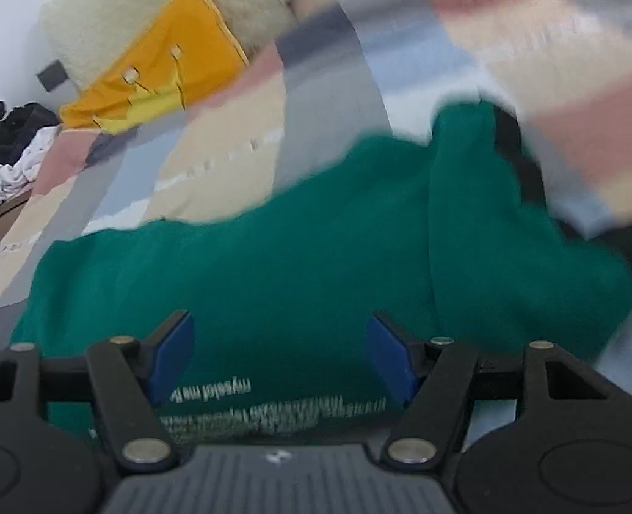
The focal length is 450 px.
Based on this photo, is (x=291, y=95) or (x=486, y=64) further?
(x=291, y=95)

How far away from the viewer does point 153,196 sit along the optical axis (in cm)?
72.6

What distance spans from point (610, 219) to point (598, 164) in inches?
3.28

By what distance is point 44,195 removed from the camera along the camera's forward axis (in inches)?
39.77

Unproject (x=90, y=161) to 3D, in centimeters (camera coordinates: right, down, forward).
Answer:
(-56.3, -23.2, 100.9)

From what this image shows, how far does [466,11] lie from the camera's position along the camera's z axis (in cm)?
74.2

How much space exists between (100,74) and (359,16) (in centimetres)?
91.0

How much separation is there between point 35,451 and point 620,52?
27.94 inches

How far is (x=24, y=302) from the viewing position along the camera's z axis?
0.632 meters

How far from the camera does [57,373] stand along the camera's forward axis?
7.9 cm

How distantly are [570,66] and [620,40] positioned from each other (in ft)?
0.377

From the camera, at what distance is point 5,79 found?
136.5 cm

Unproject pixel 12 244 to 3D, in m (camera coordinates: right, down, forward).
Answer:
(-0.689, -0.015, 0.860)

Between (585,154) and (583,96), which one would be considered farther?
(583,96)

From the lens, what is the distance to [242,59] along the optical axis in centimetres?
107.8

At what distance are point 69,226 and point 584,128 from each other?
2.842ft

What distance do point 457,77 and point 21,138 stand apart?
142.9 centimetres

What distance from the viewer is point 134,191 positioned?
77.1 centimetres

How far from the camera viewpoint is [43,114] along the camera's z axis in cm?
138.8

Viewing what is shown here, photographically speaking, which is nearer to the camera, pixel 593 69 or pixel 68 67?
pixel 593 69

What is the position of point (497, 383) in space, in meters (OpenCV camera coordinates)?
(0.039, 0.027, 0.088)

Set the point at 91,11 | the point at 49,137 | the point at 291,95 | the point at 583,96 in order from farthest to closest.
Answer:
the point at 49,137
the point at 91,11
the point at 291,95
the point at 583,96

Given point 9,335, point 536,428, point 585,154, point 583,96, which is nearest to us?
point 536,428
